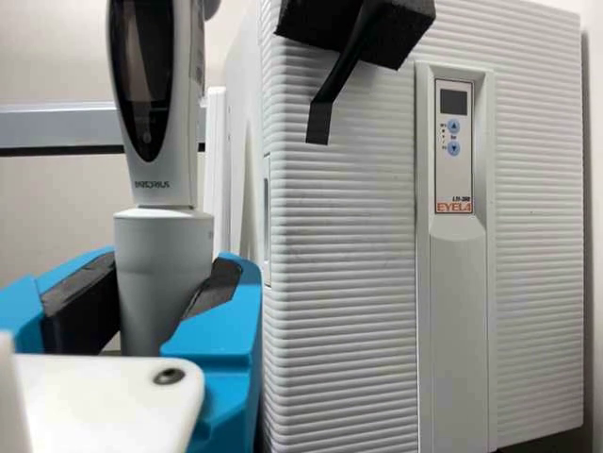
The distance from the camera to the spot at column 327, row 243 is 334 millimetres.
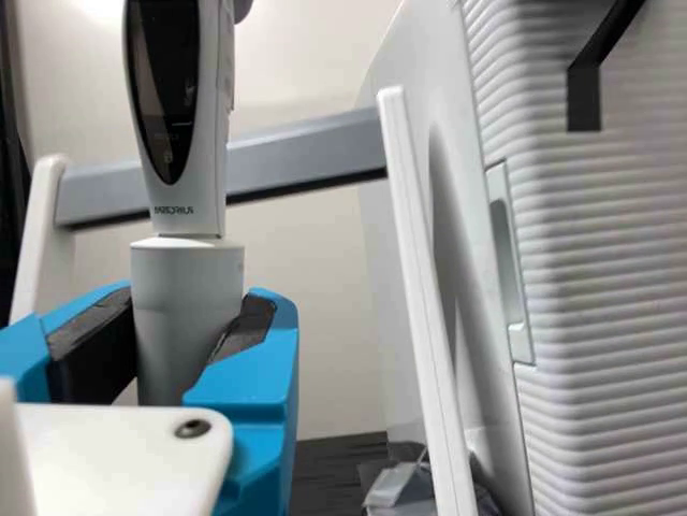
The distance from the camera to the spot at column 346, row 90 is 1058 millimetres.
